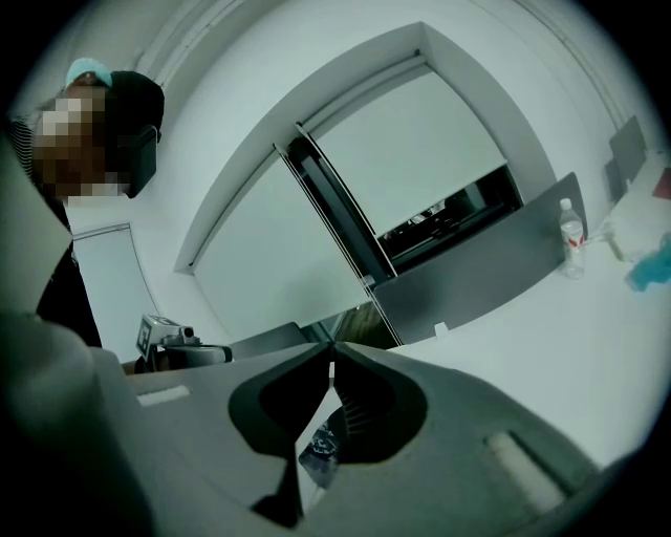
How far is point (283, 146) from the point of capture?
2.106 feet

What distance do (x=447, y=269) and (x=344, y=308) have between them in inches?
18.80

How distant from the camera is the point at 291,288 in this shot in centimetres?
78.4

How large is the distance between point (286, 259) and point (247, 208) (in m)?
0.351

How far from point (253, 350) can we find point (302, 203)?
83.6 cm

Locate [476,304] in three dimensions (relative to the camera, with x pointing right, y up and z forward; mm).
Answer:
(399, -105, 350)

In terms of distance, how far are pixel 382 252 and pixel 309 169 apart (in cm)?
50.6

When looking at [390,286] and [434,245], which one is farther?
[434,245]

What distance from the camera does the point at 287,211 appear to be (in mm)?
678

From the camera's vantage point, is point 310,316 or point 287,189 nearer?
point 287,189

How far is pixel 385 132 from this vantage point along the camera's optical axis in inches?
19.57

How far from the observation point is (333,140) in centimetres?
56.5

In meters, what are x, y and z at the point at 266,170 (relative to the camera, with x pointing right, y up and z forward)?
(-0.320, 0.461, 0.655)

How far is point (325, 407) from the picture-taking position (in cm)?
44.0

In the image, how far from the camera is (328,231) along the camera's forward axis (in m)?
0.646

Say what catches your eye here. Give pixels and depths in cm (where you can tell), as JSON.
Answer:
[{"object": "bottle", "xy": [571, 238]}, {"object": "grey divider", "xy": [472, 263], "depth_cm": 32.6}]

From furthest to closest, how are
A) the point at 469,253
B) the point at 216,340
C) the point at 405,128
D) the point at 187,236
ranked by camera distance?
1. the point at 216,340
2. the point at 187,236
3. the point at 405,128
4. the point at 469,253

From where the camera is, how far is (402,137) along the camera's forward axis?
48.5 cm
